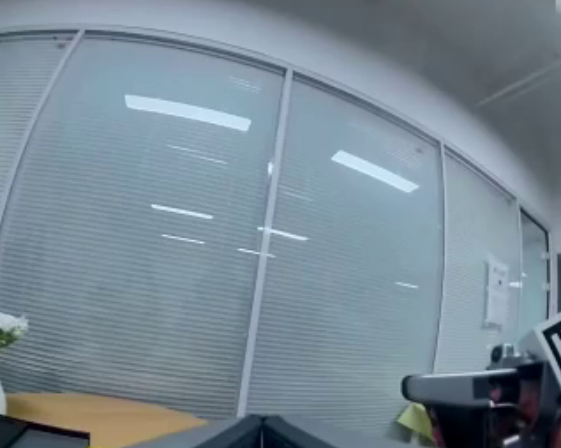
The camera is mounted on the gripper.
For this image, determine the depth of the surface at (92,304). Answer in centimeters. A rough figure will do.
That's 81cm.

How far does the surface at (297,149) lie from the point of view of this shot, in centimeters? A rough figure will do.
Roughly 131cm.

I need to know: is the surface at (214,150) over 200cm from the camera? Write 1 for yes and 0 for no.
0

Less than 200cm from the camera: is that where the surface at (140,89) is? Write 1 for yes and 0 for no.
1

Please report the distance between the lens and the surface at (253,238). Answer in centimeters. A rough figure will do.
Depth: 111cm.

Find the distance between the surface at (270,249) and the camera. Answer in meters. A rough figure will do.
It's roughly 1.12m from the lens.

